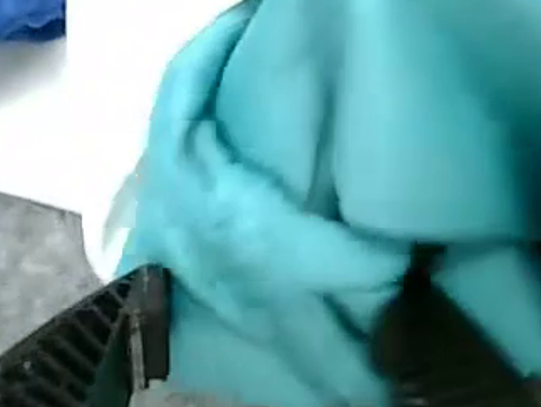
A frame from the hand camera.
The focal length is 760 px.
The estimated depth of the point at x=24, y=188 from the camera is 15 centimetres.
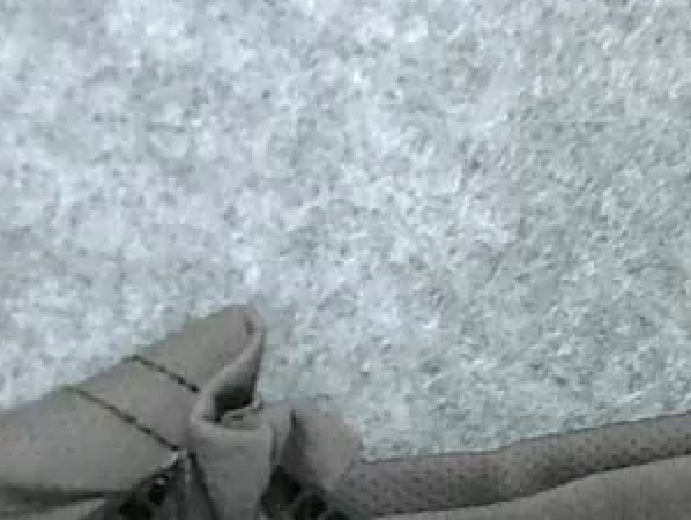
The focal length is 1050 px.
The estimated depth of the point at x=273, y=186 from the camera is 13 centimetres.
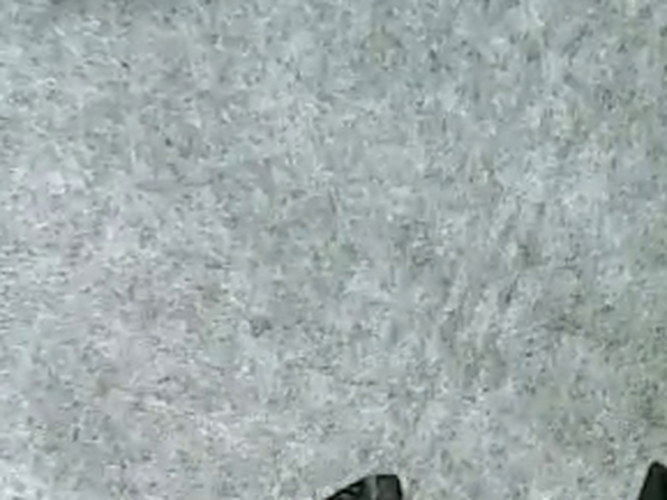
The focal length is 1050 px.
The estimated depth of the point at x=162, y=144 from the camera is 21 centimetres.
